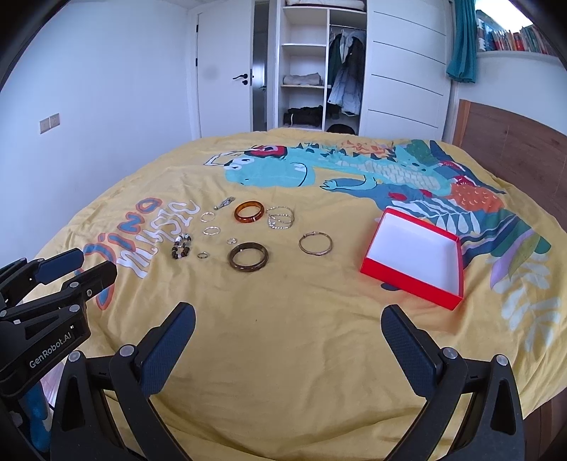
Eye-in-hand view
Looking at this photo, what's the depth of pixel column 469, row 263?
Roughly 0.368 m.

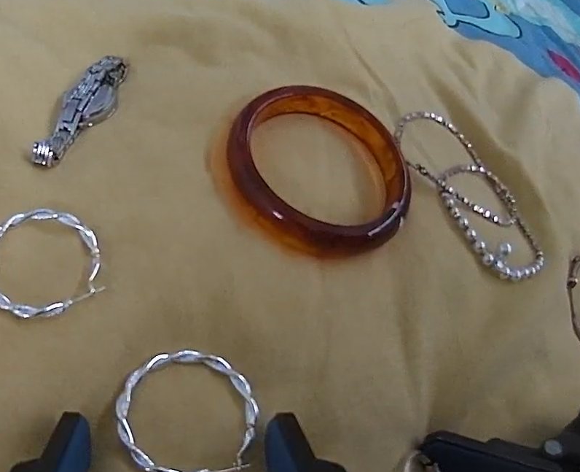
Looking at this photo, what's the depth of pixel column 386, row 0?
Roughly 0.309 m.

